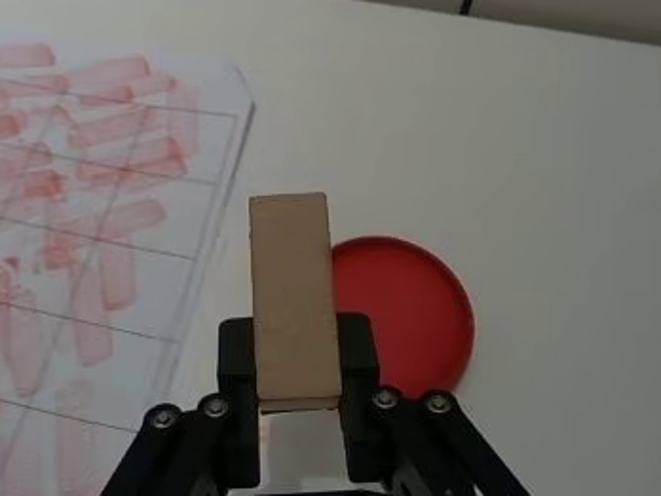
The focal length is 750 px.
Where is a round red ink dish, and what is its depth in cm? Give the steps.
Pixel: (422, 356)
Endpoints: (363, 237), (455, 386)
Span in pixels = √((455 - 363)² + (386 - 237)²) = 175 px
Physical span ≈ 6.4 cm
Distance = focal length · physical span / span in pixels = 750 · 6.4 / 175 = 27.4 cm
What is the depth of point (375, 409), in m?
0.15
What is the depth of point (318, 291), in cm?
16.3
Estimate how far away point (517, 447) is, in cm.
25.9
